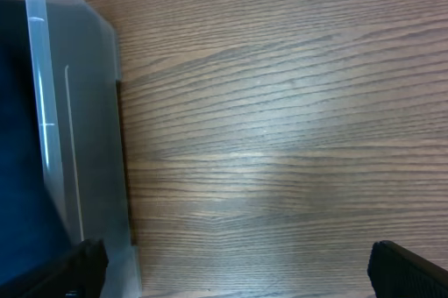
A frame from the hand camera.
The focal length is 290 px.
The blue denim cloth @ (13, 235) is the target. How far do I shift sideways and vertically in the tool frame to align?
0.158 metres to the left and 0.065 metres down

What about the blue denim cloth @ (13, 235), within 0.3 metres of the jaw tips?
yep

